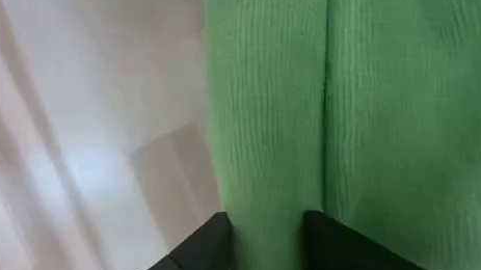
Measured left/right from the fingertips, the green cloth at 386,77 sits 0.033 metres right.
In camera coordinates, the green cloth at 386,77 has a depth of 0.097 metres.
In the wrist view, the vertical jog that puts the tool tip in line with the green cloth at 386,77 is 0.045 metres up.
